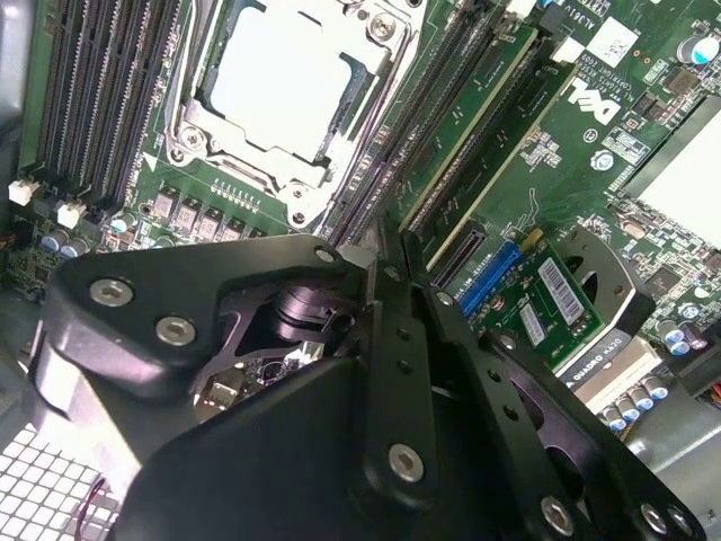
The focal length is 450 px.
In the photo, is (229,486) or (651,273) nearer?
(229,486)

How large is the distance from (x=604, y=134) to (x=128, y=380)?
0.176 meters

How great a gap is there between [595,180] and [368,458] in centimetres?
15.9

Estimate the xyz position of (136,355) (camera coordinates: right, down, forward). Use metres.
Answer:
(-0.033, 0.013, 0.066)

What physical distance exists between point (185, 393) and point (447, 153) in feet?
0.410

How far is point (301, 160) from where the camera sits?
17.6 cm

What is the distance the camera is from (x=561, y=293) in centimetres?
14.9

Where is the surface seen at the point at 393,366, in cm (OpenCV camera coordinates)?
(0.7, 1.9, 8.6)

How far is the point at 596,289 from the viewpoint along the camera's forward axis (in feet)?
0.462

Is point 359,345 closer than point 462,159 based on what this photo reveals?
Yes

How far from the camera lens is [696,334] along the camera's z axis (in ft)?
0.658

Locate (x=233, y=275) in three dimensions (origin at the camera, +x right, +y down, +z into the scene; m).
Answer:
(-0.026, 0.002, 0.093)

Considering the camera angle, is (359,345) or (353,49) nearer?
(359,345)

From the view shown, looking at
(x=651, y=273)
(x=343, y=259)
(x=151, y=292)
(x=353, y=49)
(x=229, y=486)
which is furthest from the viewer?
(x=651, y=273)

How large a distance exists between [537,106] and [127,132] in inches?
6.06

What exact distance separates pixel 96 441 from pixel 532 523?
0.065 metres

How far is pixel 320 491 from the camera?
62mm

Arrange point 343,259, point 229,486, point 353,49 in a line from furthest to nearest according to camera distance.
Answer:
1. point 353,49
2. point 343,259
3. point 229,486

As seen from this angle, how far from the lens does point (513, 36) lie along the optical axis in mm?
146

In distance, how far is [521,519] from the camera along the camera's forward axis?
0.064m

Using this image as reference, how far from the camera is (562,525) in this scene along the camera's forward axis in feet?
0.215

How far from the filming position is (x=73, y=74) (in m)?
0.169

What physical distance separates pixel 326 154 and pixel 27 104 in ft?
0.403
